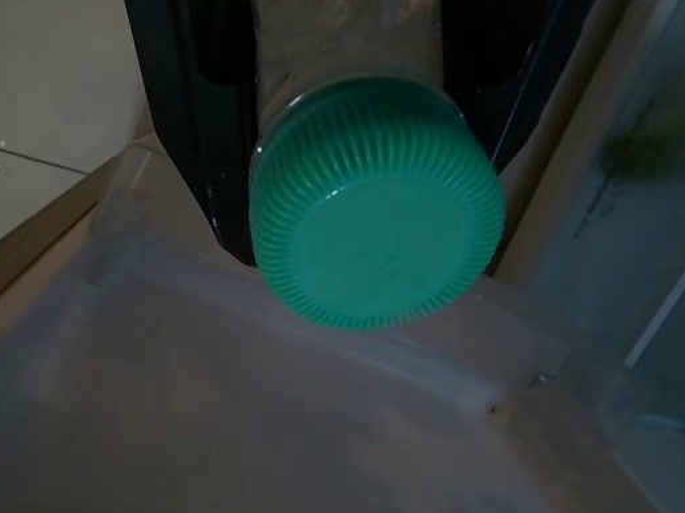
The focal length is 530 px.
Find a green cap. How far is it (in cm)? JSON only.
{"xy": [379, 205], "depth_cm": 6.4}
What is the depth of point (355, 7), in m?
0.065
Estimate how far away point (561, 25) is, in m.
0.065
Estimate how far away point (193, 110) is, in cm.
6.9
